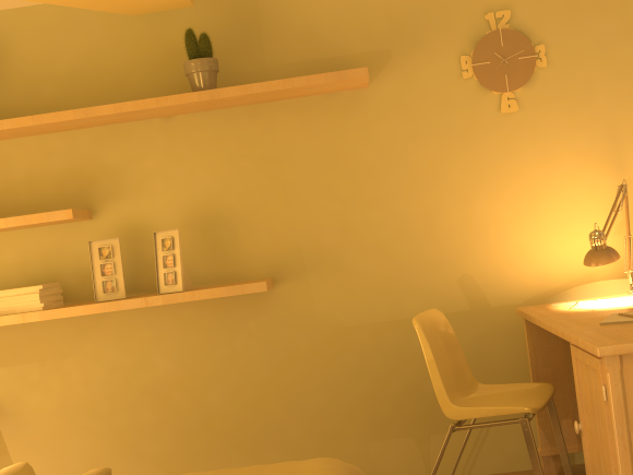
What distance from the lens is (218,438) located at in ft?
13.9

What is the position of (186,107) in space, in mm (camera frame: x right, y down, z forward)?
(-546, -542, 4061)

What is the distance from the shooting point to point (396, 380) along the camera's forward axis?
4216 millimetres

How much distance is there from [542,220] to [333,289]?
95cm

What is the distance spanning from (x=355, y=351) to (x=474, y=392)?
61 cm

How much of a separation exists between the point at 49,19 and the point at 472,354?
7.74 ft

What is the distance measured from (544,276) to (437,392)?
3.13 feet

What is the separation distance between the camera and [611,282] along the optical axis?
4175mm

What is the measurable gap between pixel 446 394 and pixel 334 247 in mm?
982

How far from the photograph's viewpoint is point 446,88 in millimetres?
4200

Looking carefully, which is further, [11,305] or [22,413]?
[22,413]

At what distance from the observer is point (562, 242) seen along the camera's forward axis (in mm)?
4184

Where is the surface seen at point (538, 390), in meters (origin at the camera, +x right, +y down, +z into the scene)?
(0.86, 0.59, 3.72)

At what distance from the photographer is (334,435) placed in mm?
4227

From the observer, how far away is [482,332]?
420 centimetres

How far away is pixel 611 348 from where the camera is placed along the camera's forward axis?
8.84ft

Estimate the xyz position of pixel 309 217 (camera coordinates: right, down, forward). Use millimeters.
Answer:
(-31, -85, 4226)

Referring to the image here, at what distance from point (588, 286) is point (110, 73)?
2273mm

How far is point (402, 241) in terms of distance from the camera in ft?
13.8
